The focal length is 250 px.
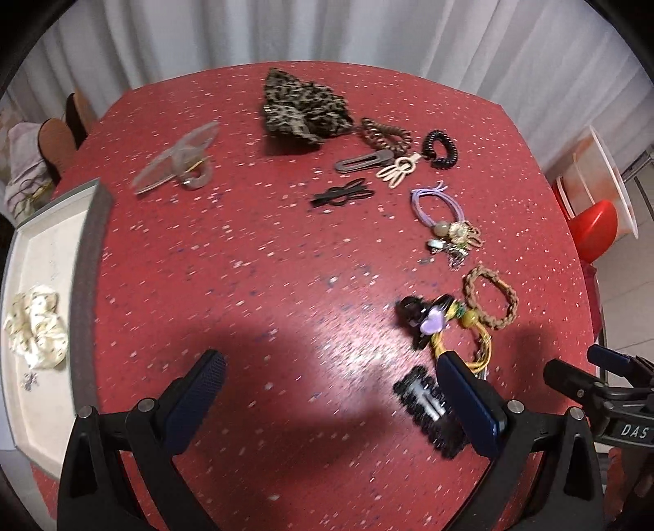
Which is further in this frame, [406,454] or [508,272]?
[508,272]

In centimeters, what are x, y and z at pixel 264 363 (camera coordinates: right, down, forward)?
(-4.3, 5.4, 15.4)

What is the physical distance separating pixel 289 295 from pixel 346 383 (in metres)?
0.070

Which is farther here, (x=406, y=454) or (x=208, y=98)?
(x=208, y=98)

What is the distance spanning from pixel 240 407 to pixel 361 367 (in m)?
0.085

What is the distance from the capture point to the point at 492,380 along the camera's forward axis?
16.2 centimetres

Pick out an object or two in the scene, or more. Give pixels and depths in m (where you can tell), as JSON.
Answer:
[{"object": "red speckled counter", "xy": [254, 253], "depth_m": 0.177}, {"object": "yellow elastic", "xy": [476, 341], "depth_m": 0.171}, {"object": "white tray", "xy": [57, 229]}, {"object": "black spiral hair tie", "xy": [440, 149]}, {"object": "braided tan band", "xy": [491, 296]}, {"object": "lilac heart", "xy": [433, 322], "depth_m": 0.149}]

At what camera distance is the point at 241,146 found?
0.214m

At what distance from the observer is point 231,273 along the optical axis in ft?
0.561

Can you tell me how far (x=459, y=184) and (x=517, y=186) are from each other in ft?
0.374

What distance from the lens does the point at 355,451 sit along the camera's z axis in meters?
0.139

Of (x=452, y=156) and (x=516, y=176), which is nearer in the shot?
(x=452, y=156)

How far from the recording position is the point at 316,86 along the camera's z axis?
0.193 meters

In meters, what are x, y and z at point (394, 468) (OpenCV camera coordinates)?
(0.045, 0.132, 0.136)

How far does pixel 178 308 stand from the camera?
15.9 centimetres

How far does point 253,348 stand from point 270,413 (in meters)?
0.045

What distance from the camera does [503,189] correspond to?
0.236 meters

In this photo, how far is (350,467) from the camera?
135 millimetres
